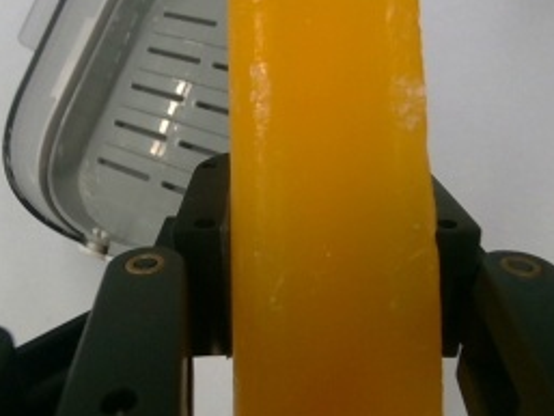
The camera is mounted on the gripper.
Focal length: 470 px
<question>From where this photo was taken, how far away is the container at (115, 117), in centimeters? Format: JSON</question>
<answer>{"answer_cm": 18.9}</answer>
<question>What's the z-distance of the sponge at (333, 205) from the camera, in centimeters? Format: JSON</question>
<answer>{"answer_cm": 7.4}</answer>
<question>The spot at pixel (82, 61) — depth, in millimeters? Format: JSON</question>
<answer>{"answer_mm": 180}</answer>
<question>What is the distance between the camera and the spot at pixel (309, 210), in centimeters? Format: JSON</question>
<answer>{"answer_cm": 7.4}</answer>
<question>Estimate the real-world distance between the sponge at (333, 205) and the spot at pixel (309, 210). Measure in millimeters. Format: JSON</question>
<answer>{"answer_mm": 4}</answer>
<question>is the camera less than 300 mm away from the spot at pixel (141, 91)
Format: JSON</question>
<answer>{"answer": true}</answer>
